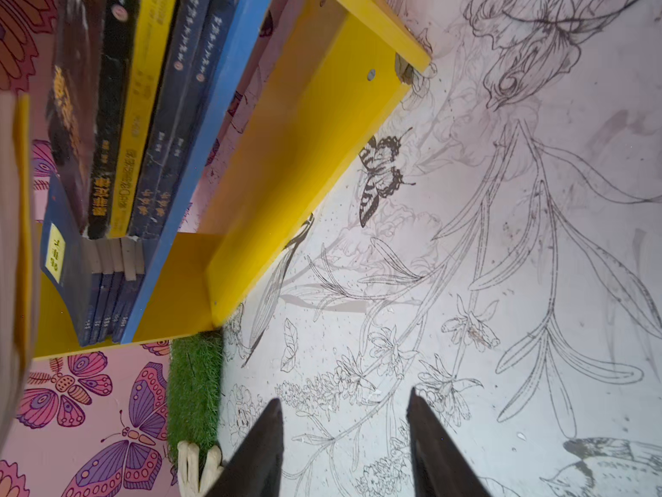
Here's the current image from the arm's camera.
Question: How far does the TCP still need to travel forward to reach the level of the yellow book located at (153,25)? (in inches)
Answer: 4.7 in

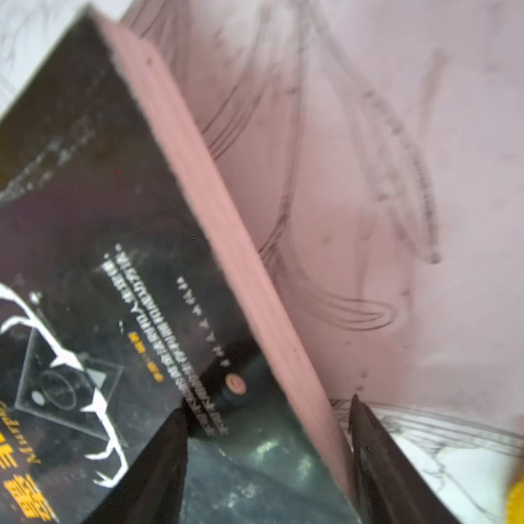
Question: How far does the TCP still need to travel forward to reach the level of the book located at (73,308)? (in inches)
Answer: 0.6 in

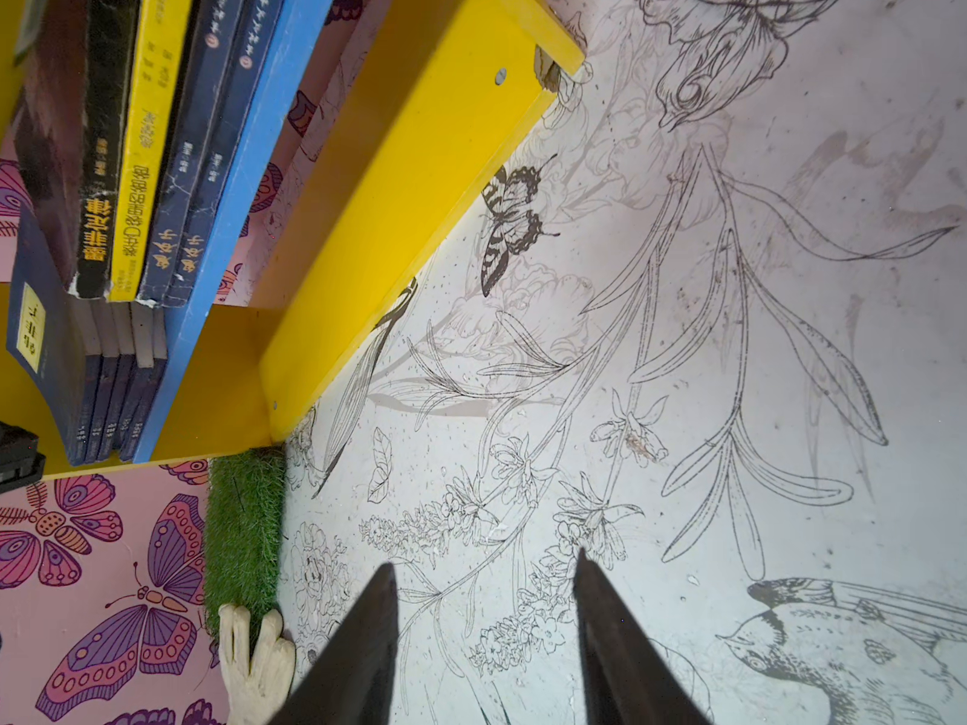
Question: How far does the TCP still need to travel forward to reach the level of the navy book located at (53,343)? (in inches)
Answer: 9.6 in

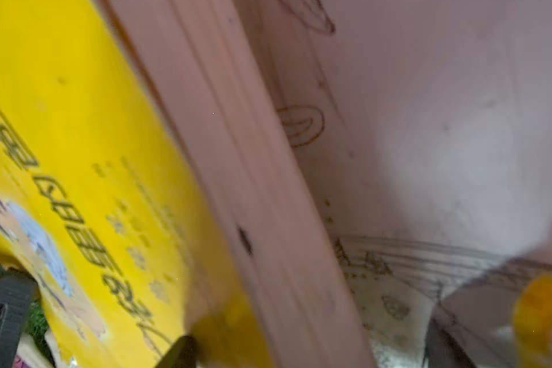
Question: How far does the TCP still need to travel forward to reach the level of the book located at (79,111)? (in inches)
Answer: 0.2 in

